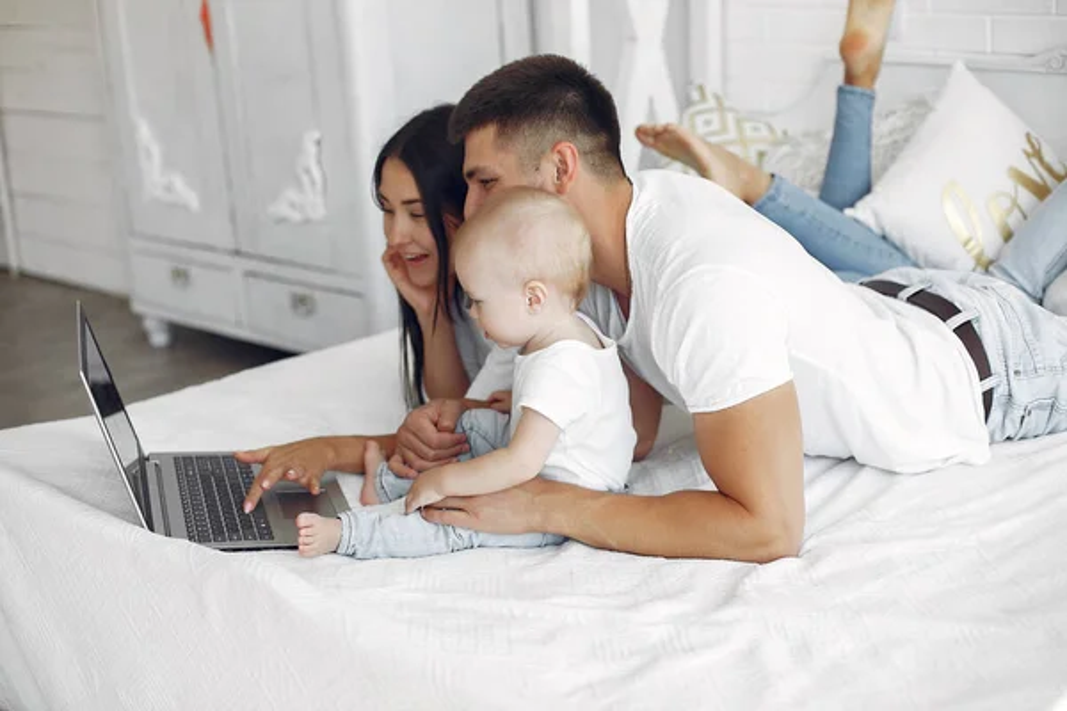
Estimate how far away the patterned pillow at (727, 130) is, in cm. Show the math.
Edge pixels: (690, 91), (784, 142)
Actual size: about 22.8 cm
Size in the image = sqrt((784 - 690)^2 + (142 - 91)^2) = 107 px
Focal length: about 1330 px
Depth = focal length * actual size / size in the image = 1330 * 22.8 / 107 = 283.4 cm
